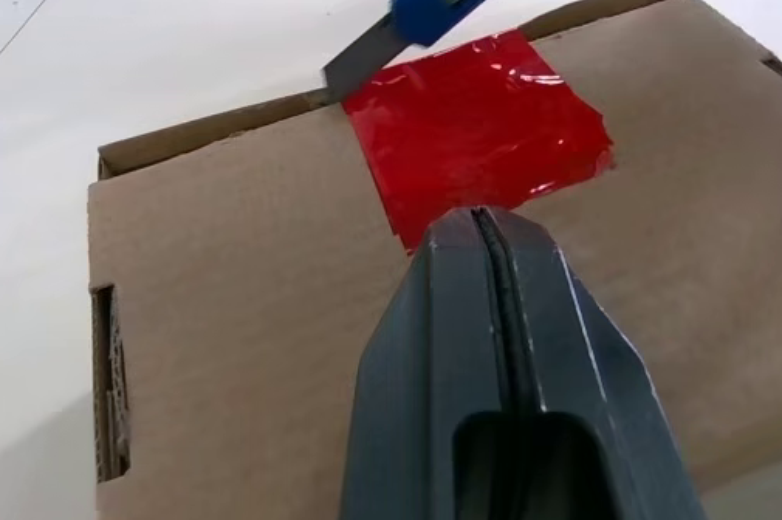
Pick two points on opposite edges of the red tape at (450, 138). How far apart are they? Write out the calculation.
Physical span ≈ 4.7 cm
Edges: (372, 171), (570, 90)
Apparent span = √((570 − 372)² + (171 − 90)²) = 214 px
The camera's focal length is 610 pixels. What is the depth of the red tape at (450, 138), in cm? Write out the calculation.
Depth = focal length × physical span ÷ apparent span = 610 × 4.7 ÷ 214 = 13.4 cm
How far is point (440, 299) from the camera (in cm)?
6.9
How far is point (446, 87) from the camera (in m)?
0.14
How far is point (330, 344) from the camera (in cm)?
9.7
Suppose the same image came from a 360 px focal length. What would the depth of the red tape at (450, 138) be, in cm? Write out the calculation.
Depth = focal length × physical span ÷ apparent span = 360 × 4.7 ÷ 214 = 7.9 cm
